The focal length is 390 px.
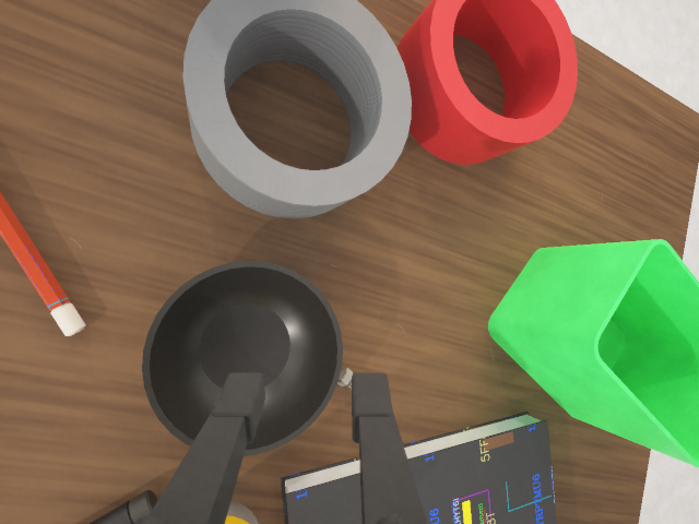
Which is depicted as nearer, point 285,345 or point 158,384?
point 158,384

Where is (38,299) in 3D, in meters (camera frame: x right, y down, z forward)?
(-0.149, 0.018, 0.188)

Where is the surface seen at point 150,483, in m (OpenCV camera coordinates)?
(-0.103, 0.114, 0.201)

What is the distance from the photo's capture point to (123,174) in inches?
7.90

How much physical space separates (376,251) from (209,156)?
0.11 meters

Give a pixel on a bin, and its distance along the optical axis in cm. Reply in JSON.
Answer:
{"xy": [634, 343], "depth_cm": 30.6}

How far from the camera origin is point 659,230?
0.33 meters

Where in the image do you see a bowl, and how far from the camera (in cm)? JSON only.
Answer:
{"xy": [244, 337], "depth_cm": 21.4}

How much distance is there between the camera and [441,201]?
0.26 meters

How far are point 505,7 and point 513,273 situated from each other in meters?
0.17

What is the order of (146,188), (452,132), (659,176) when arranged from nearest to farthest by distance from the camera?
(146,188) < (452,132) < (659,176)

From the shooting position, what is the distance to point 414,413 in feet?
0.83

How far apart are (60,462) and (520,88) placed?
0.34m

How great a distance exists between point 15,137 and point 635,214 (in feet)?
1.38

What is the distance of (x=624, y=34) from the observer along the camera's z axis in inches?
66.14

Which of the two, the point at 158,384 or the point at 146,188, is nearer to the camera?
the point at 158,384

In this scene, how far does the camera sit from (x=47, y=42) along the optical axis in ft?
0.63

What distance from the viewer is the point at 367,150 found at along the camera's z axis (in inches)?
7.62

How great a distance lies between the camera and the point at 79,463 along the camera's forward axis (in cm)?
19.1
